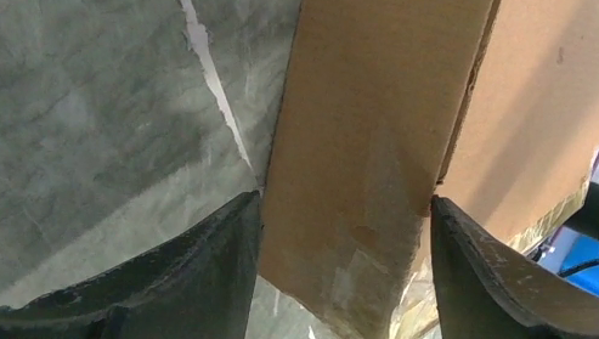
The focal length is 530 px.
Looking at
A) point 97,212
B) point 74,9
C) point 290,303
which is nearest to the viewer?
point 74,9

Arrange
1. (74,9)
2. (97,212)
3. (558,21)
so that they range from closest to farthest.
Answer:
1. (74,9)
2. (97,212)
3. (558,21)

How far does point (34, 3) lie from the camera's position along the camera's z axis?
0.371ft

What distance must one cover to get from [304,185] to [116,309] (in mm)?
109

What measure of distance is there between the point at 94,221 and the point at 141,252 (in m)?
0.021

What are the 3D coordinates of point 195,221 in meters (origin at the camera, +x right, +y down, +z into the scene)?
(-0.033, 0.016, 0.174)

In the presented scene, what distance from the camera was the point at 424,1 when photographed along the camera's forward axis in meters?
0.140

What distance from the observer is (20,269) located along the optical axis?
0.137m

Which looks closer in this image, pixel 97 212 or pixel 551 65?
pixel 97 212

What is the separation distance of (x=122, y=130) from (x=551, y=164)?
0.634 ft

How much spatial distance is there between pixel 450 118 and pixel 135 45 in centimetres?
8.4

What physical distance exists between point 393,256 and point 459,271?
61mm

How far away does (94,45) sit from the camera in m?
0.126

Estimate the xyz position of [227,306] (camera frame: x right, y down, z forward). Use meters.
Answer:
(-0.015, 0.029, 0.116)

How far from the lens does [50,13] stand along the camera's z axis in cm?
11.6

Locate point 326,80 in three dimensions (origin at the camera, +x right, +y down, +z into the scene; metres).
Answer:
(0.009, -0.028, 0.166)

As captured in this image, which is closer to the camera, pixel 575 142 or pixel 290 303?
pixel 290 303

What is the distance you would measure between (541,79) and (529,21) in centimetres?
3.6

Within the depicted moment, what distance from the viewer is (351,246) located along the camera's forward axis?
0.170m

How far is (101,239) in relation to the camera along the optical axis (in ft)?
0.494

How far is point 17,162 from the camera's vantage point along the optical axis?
125 millimetres

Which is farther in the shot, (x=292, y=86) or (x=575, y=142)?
(x=575, y=142)

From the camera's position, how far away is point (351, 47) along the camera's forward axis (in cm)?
15.8
